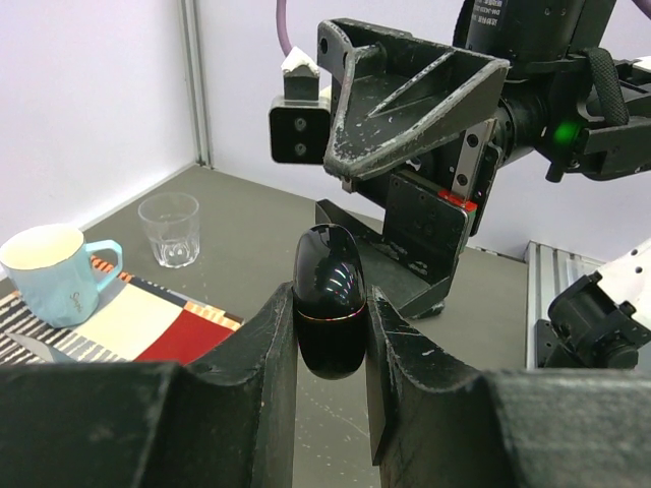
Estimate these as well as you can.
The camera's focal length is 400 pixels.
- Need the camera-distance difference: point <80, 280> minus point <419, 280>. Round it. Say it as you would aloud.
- twenty-six centimetres
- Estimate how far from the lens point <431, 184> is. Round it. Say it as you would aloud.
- twenty centimetres
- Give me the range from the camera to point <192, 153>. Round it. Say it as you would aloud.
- ninety centimetres
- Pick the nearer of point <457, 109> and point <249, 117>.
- point <457, 109>
